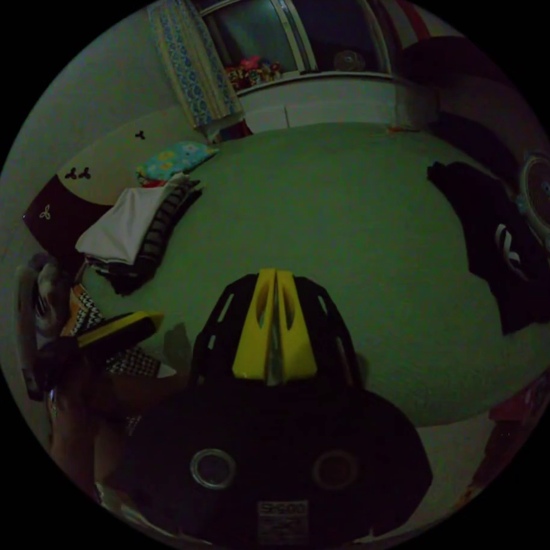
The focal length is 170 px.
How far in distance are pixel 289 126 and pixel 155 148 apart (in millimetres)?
1247

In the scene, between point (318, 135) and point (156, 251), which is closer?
point (156, 251)

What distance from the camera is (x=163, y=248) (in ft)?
1.616

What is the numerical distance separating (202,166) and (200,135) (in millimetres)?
943

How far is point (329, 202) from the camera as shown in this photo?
37.6 centimetres

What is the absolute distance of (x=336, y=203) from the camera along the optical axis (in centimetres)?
36.8

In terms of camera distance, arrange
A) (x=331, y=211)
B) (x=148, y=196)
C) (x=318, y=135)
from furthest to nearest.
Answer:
1. (x=318, y=135)
2. (x=148, y=196)
3. (x=331, y=211)

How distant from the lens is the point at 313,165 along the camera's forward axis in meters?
0.534

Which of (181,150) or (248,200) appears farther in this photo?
(181,150)

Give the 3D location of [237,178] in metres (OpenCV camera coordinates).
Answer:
(-0.157, -0.398, 0.633)

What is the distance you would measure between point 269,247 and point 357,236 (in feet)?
0.575

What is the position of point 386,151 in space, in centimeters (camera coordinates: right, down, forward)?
(46.9, -52.8, 51.5)

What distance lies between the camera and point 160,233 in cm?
47.4

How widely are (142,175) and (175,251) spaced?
1090 millimetres

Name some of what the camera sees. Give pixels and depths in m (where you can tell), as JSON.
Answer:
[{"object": "black short sleeve", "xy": [501, 248]}, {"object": "small fan", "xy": [543, 197]}, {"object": "bed", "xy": [328, 213], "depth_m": 0.355}]

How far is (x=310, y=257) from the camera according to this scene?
301 millimetres

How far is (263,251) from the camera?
34.3cm

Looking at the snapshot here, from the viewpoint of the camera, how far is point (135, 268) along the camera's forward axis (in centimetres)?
41.1
